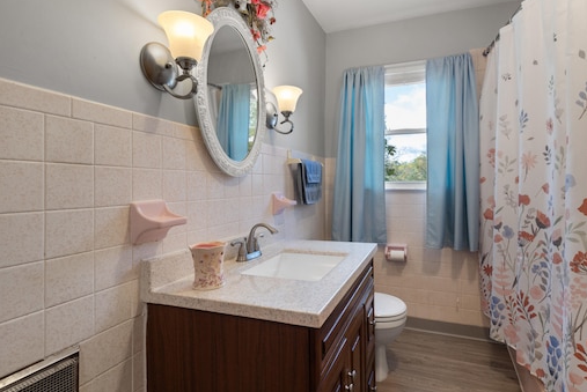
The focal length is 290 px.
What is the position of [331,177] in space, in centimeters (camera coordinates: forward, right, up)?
(261, 36, 17)

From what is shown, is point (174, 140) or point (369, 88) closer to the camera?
point (174, 140)

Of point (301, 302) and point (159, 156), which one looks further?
point (159, 156)

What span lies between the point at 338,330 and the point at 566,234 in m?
0.87

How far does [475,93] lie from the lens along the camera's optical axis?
2077 millimetres

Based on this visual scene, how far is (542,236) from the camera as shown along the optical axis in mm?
1281

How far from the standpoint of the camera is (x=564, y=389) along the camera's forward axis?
1.04 meters

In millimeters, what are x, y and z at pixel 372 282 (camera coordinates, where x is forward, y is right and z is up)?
(1543, 423, -454)

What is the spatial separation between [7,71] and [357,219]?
214 cm

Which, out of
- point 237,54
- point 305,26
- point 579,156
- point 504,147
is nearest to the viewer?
point 579,156

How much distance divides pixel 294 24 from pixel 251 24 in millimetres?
697

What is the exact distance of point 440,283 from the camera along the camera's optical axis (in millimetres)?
2308

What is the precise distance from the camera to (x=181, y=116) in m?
1.12

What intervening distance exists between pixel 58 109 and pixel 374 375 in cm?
178

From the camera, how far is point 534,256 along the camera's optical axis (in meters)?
1.33

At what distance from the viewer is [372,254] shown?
1496 millimetres

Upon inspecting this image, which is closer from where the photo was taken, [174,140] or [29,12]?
[29,12]

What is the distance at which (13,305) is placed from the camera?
2.30ft

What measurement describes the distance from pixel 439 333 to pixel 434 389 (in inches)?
27.1

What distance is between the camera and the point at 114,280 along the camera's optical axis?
907mm

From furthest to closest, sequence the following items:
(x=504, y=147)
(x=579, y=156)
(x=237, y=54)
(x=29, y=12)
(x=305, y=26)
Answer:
(x=305, y=26), (x=504, y=147), (x=237, y=54), (x=579, y=156), (x=29, y=12)

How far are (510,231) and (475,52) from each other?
56.0 inches

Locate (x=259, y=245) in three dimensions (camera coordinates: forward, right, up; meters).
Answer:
(1.60, -0.17, -0.26)
